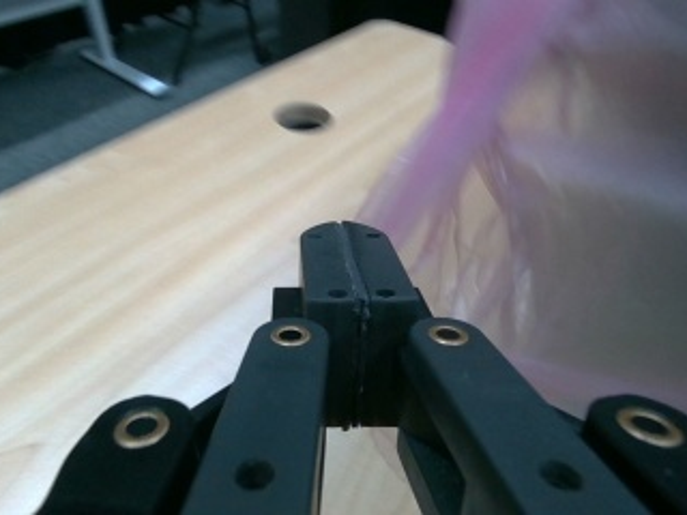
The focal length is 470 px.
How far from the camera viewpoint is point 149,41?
1.96m

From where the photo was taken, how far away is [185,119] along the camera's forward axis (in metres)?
0.39

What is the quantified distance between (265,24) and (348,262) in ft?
7.55

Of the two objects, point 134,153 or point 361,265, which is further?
point 134,153

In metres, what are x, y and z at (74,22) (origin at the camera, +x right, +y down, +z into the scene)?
(-1.090, -0.952, 1.780)

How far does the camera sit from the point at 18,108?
1.54 m

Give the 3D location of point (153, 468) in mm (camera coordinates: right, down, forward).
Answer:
(-21, 24, 50)

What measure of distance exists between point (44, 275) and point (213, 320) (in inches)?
4.26

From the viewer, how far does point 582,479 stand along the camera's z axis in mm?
51

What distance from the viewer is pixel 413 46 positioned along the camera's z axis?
53.1 cm

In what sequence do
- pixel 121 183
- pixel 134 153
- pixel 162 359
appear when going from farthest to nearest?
pixel 134 153 > pixel 121 183 > pixel 162 359

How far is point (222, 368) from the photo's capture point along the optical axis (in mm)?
230

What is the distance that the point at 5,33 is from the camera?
64.00 inches

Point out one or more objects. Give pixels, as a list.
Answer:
- blurred bag (597, 215)

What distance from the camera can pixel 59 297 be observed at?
24.9 centimetres

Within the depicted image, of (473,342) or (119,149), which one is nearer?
(473,342)

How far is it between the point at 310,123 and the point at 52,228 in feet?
0.72

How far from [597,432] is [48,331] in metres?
0.26
